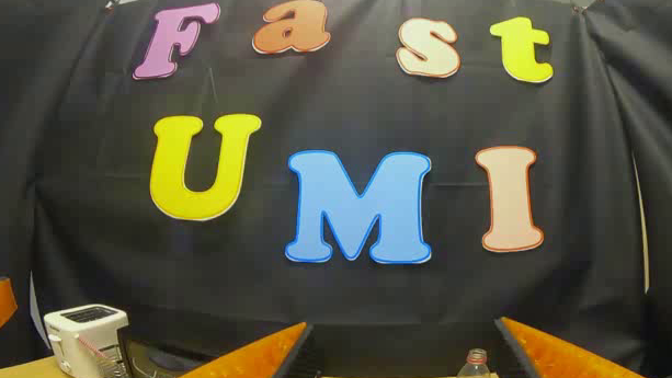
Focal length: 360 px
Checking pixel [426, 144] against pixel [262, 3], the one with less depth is pixel [426, 144].
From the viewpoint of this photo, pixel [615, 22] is 73 centimetres away.
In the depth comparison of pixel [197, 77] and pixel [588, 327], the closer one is pixel [588, 327].
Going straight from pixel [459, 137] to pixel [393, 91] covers 22 centimetres.
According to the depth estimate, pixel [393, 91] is 86 centimetres from the camera.
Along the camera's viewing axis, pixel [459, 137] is 82 centimetres out.
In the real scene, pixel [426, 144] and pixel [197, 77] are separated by 69 centimetres, point to point.
